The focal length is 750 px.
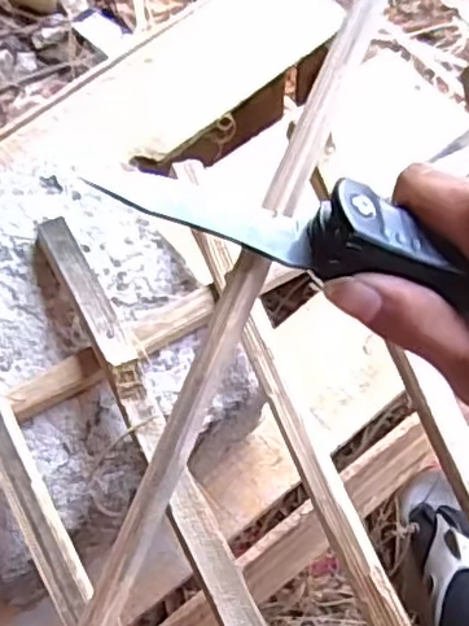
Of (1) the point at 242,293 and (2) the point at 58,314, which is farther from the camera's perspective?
(2) the point at 58,314

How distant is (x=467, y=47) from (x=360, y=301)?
40.36 inches

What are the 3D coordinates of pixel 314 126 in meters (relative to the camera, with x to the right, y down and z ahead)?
(0.026, -0.058, 0.267)

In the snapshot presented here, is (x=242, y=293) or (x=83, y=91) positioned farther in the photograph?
(x=83, y=91)

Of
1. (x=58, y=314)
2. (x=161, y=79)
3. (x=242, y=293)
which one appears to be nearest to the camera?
(x=242, y=293)

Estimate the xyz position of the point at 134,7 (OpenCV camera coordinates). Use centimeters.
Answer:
(-14.0, -41.0, 117.7)

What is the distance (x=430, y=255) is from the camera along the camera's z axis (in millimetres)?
250

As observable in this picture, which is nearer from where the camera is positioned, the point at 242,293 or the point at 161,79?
the point at 242,293

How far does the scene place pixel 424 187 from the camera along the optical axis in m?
0.259

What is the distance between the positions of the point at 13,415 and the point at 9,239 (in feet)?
0.367

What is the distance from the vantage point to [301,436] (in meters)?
0.359

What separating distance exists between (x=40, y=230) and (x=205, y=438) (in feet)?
0.464

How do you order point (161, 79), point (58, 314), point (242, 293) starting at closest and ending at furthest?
1. point (242, 293)
2. point (58, 314)
3. point (161, 79)

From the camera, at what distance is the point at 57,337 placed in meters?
0.407

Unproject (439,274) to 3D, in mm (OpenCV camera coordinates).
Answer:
(67, -11, 254)

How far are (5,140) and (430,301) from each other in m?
0.436

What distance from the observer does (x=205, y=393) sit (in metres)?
0.243

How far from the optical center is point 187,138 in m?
0.590

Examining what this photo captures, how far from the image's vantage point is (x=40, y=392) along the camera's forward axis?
0.381 m

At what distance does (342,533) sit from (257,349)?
10.2 centimetres

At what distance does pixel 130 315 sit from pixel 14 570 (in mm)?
146

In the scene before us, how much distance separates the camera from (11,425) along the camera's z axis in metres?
0.362

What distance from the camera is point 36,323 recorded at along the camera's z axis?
1.351 feet
